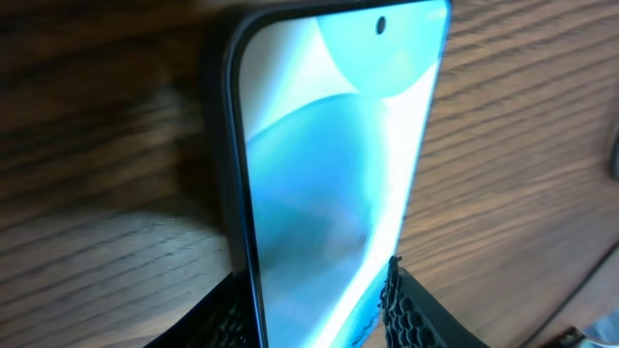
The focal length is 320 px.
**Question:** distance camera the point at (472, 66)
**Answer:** about 4.3 inches

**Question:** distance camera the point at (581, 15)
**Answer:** about 4.6 inches

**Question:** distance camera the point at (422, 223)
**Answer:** about 5.8 inches

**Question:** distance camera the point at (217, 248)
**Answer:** about 4.1 inches

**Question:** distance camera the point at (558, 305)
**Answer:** about 14.1 inches

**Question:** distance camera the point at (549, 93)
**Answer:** about 5.3 inches

